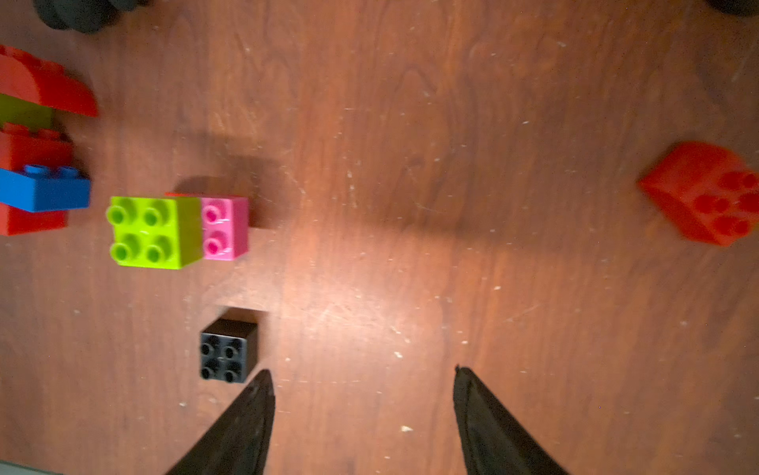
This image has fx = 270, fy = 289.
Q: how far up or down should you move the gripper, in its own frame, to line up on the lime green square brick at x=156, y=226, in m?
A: up 0.035 m
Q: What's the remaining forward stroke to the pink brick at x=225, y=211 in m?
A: around 0.070 m
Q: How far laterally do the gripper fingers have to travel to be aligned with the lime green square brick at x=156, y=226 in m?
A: left 0.098 m
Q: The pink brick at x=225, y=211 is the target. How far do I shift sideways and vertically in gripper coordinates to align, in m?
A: left 0.077 m, up 0.033 m
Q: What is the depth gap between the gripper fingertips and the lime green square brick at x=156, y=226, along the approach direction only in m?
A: around 0.049 m
